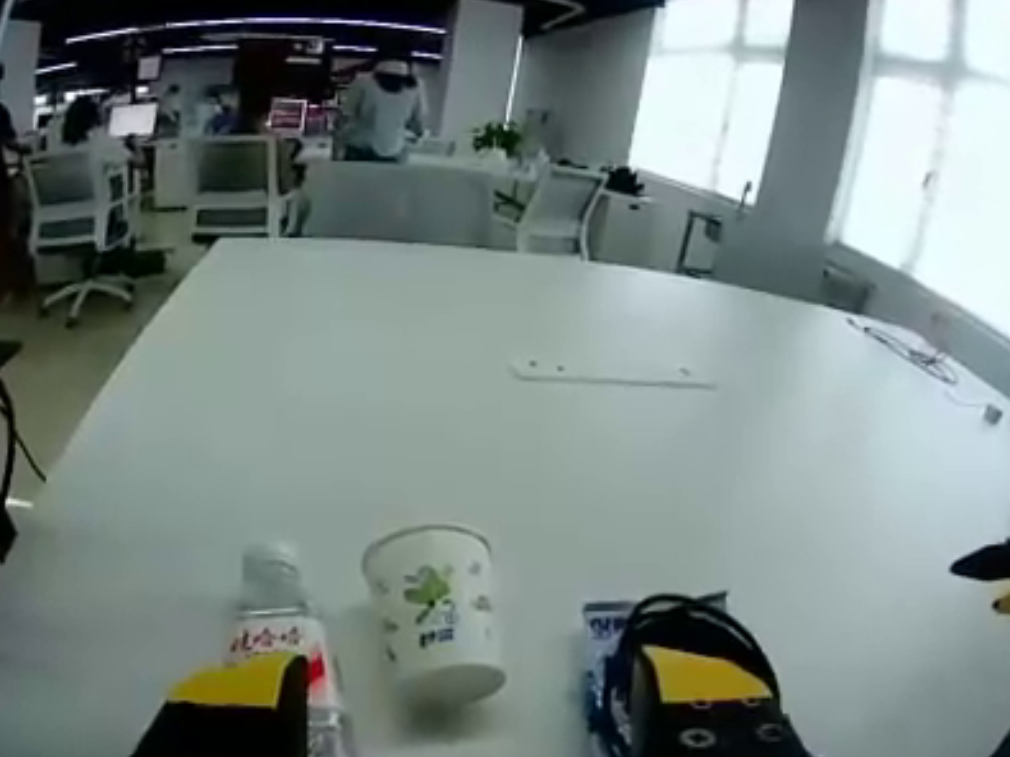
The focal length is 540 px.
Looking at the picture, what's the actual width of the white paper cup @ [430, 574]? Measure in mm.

~53mm

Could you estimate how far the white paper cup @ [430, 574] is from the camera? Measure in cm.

~25.6cm

